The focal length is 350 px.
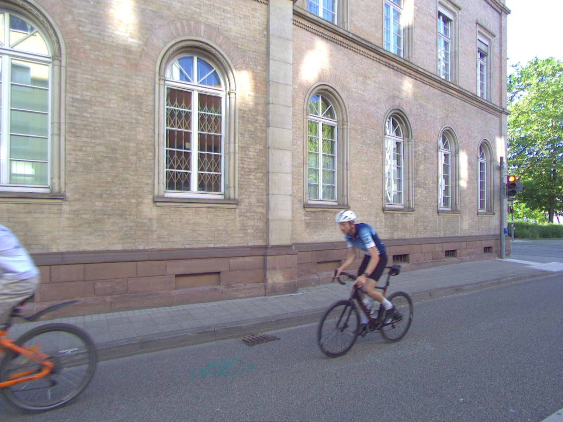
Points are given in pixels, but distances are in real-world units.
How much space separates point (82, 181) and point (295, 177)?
425 cm

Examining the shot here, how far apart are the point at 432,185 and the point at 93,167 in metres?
10.1

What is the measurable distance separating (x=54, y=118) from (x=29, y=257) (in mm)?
3465

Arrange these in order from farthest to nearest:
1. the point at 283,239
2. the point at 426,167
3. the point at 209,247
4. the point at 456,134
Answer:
the point at 456,134
the point at 426,167
the point at 283,239
the point at 209,247

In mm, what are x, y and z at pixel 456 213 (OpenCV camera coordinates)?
(6280, 77, 12690)

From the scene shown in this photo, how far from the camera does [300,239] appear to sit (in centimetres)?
785

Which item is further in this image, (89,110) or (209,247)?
(209,247)

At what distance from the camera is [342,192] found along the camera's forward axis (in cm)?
884

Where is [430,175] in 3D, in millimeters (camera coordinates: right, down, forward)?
(4872, -1109, 11541)

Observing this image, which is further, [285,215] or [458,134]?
[458,134]

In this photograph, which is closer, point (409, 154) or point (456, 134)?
point (409, 154)

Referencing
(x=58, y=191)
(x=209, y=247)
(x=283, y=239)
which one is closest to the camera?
(x=58, y=191)

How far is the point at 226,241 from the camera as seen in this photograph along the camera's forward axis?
6546 mm

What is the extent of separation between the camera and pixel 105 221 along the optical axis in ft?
18.0

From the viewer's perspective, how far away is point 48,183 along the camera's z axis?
515 cm

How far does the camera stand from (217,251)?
21.0 feet

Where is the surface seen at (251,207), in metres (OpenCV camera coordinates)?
(-0.61, -0.07, 6.81)

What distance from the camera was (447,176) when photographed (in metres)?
12.7

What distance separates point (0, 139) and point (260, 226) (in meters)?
4.40

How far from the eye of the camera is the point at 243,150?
6781 millimetres

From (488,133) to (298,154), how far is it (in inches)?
417

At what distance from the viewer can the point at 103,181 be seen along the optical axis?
18.1ft

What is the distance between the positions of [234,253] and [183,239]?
101 cm
